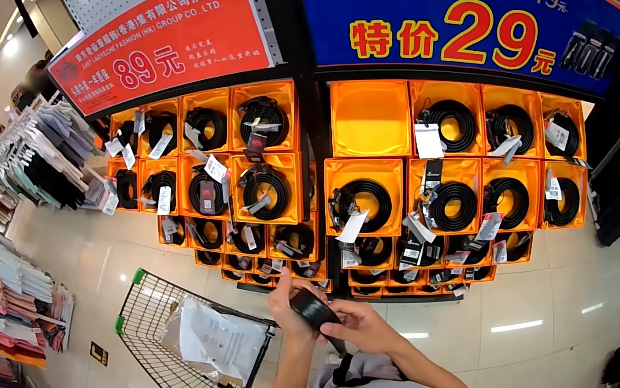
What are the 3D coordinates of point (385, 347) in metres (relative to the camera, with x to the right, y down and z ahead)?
(0.110, 0.226, 0.338)

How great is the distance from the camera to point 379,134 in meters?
0.527

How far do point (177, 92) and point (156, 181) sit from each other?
0.242m

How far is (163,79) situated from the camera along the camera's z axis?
45.8cm

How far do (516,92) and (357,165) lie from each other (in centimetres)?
39.6

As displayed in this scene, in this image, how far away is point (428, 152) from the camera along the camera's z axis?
439 millimetres

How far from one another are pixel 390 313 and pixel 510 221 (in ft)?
3.966

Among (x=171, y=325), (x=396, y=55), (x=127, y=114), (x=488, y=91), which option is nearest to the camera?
(x=396, y=55)

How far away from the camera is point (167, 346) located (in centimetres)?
106.1

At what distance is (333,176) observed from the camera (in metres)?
0.544

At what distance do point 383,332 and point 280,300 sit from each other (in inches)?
6.24

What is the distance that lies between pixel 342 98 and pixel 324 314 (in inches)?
15.33

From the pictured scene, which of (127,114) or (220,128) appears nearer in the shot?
(220,128)

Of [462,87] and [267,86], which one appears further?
[267,86]

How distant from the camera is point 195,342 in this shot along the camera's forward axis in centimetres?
99.6

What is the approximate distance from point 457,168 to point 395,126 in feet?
0.498

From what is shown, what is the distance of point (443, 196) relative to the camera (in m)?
0.475

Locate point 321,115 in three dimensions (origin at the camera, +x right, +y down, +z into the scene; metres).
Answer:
(0.021, -0.145, 0.486)

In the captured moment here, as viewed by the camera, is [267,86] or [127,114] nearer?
[267,86]

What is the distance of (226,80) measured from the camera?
0.497 meters

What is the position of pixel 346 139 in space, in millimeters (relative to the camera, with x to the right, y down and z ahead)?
(74, -111, 536)

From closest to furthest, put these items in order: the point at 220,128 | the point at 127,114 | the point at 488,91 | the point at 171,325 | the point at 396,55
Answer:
the point at 396,55 < the point at 488,91 < the point at 220,128 < the point at 127,114 < the point at 171,325

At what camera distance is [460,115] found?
453 mm
